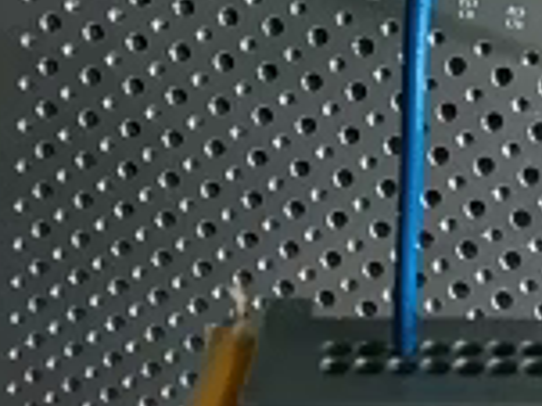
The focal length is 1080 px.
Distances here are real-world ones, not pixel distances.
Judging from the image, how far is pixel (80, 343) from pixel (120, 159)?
4.0 in
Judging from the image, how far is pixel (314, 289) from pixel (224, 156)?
2.9 in
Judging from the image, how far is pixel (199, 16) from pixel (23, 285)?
6.6 in
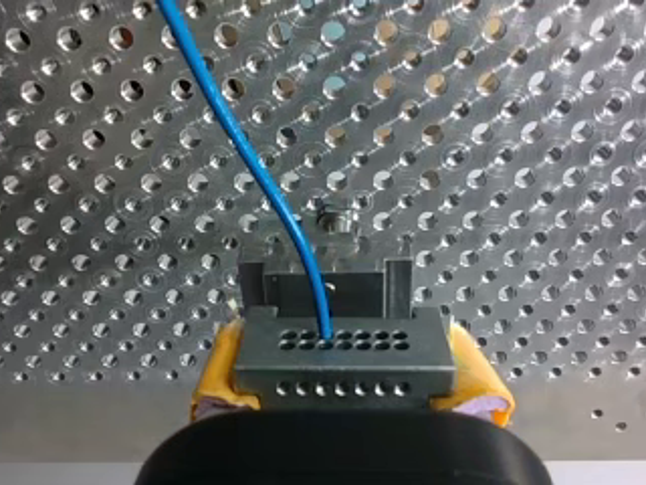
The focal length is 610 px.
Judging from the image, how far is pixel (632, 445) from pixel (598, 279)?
4.8 in
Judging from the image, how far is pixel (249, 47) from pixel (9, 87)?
3.9 in
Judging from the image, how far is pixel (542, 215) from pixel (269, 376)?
7.6 in
